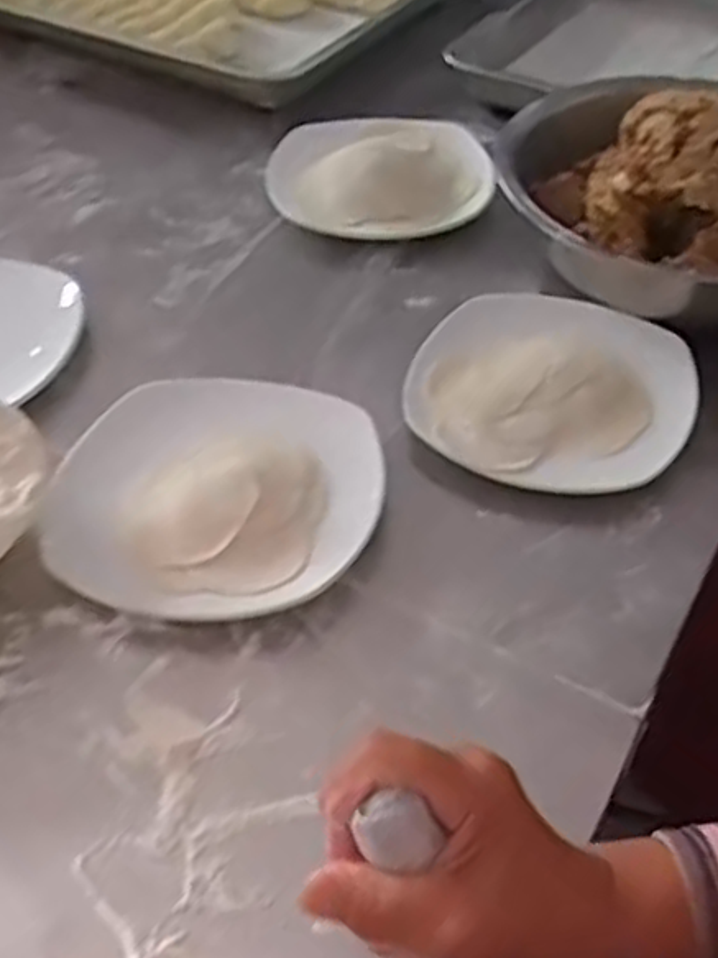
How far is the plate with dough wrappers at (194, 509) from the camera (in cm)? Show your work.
Opposite edges: (40, 502), (384, 502)
Actual span ≈ 19.7 cm
Apparent span = 384 - 40 = 344 px
Focal length ≈ 1010 px
Distance = focal length · actual span / apparent span = 1010 · 19.7 / 344 = 57.8 cm
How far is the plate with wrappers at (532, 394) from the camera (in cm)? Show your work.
Opposite edges: (401, 394), (700, 394)
Actual span ≈ 19.9 cm
Apparent span = 700 - 401 = 299 px
Distance = focal length · actual span / apparent span = 1010 · 19.9 / 299 = 67.2 cm
